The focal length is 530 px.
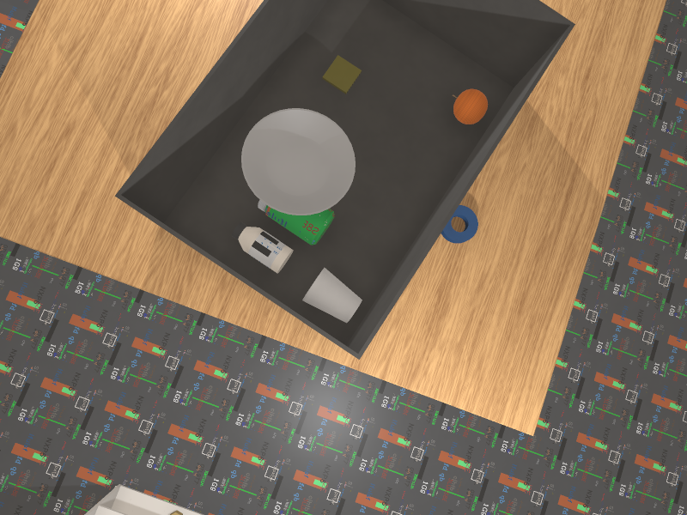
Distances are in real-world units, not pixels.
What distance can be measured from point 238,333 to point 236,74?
1.14 m

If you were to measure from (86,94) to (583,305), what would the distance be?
1706mm

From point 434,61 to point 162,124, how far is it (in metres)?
0.52

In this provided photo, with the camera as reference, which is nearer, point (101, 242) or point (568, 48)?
point (101, 242)

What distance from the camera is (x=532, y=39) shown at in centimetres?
87.5

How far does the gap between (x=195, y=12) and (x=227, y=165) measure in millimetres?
301

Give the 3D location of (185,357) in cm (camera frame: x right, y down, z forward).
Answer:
(-53.4, 33.7, 178.6)

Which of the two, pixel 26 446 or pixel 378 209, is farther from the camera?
pixel 26 446

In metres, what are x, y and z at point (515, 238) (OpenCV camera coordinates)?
(0.320, -0.036, 0.985)

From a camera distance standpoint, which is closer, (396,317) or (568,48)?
(396,317)

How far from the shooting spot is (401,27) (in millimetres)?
1015

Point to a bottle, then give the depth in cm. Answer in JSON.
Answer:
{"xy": [262, 246], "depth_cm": 89.5}

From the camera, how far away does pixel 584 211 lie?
1.00 metres

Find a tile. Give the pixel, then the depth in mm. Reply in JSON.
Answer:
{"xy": [342, 74], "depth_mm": 987}

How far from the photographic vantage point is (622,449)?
1862mm

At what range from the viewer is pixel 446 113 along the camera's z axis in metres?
1.00

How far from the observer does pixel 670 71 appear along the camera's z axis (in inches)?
80.92

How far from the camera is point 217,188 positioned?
3.118 ft

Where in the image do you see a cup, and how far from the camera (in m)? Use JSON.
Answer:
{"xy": [332, 296], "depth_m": 0.879}

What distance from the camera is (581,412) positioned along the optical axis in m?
1.87

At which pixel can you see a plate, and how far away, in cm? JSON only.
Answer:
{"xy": [298, 161], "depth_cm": 89.9}
